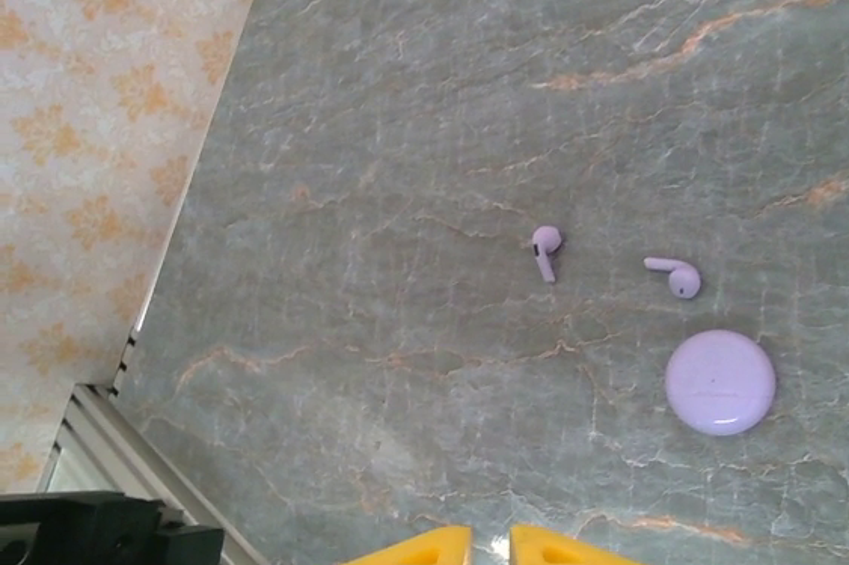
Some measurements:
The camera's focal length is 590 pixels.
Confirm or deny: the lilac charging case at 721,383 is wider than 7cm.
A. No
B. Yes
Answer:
A. No
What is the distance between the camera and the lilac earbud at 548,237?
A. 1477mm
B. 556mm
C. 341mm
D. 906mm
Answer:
C. 341mm
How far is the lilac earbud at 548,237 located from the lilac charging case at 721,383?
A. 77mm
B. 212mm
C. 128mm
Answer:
C. 128mm
